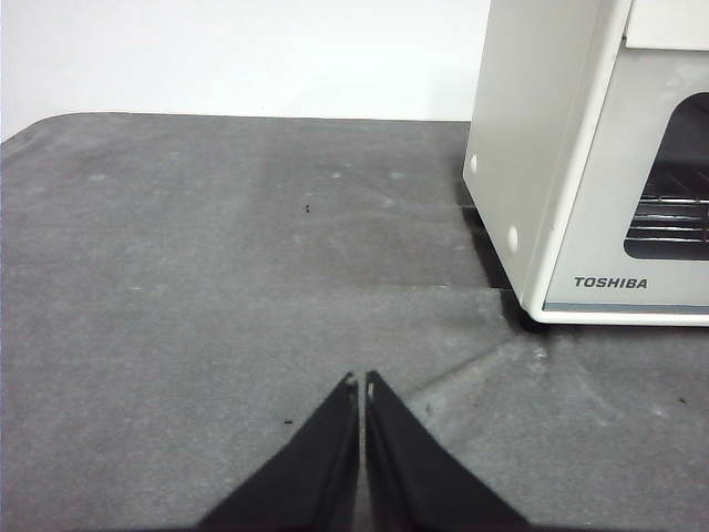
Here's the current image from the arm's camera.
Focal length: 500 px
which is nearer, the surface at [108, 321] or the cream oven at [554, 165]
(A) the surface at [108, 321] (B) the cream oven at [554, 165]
(B)
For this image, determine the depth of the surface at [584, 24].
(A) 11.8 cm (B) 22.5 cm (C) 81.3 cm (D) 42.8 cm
(B)
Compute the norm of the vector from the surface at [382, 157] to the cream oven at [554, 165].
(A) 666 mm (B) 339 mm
(B)
